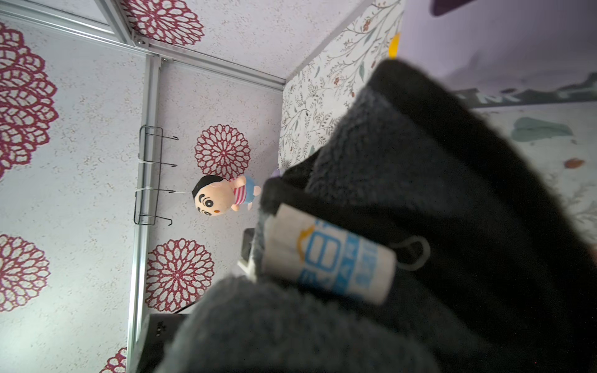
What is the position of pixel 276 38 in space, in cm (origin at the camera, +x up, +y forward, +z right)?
(32.4, 50.3, -4.6)

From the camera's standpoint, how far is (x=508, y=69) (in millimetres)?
102

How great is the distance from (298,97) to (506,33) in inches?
19.12

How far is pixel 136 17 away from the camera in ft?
1.542

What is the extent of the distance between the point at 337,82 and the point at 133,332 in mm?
799

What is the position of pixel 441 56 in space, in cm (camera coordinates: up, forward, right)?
(7.1, 12.6, 8.8)

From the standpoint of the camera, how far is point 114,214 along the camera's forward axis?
560mm

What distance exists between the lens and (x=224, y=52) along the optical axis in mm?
582

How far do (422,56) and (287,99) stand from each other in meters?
0.526

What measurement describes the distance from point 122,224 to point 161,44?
466mm

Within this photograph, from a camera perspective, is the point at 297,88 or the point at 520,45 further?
the point at 297,88

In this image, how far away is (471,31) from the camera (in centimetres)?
11.2

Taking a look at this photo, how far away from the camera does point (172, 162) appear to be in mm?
612

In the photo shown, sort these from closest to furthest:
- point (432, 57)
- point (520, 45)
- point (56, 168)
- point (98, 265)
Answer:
point (520, 45) < point (432, 57) < point (56, 168) < point (98, 265)

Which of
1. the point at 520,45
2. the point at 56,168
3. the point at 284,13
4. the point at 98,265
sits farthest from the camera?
the point at 98,265

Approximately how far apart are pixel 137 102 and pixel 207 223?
37.1 centimetres

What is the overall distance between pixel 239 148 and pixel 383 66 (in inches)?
26.29

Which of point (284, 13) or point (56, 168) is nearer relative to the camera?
point (284, 13)

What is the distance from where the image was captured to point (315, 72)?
1.579 feet

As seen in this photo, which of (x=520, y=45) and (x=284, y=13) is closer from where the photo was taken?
(x=520, y=45)

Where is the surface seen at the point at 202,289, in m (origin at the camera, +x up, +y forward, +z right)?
(-0.320, 0.670, -0.301)

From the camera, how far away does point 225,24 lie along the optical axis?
1.544 ft

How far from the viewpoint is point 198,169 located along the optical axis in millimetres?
643
